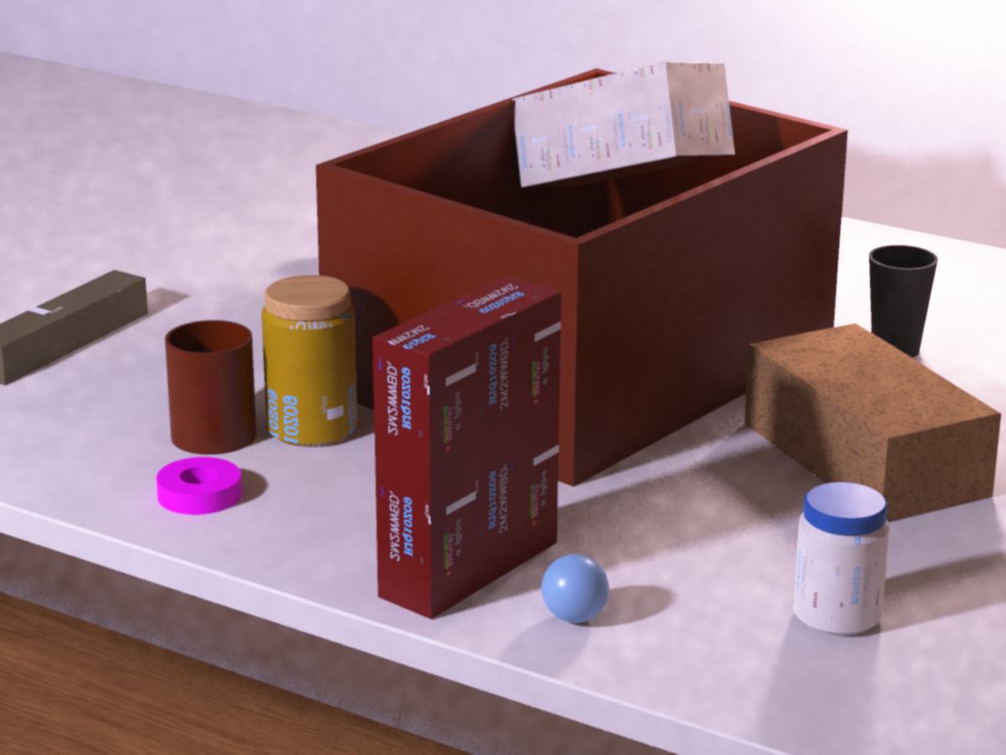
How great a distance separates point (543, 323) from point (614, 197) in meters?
0.601

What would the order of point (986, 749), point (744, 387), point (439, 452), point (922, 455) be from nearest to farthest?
1. point (986, 749)
2. point (439, 452)
3. point (922, 455)
4. point (744, 387)

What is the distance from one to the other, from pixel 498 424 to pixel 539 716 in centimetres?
137.6

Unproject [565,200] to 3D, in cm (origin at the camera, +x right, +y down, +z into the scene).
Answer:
(6.3, -17.9, 231.4)

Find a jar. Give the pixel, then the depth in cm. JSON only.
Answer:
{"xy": [309, 361], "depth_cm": 197.3}

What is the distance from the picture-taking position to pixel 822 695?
164.7 cm

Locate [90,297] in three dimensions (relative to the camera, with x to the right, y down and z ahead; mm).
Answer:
(-401, -78, 2223)

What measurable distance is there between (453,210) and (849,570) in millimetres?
478

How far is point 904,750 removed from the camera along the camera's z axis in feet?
5.191

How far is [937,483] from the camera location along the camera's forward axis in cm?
189.7

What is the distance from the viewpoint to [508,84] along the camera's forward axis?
2.723m

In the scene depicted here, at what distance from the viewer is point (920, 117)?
246.2cm

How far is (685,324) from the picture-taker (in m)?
2.010

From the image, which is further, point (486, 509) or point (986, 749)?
point (486, 509)

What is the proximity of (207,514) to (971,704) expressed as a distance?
64.6cm

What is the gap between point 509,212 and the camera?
2.249 metres

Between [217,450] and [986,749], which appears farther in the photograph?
[217,450]

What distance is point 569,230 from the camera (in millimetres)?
2333
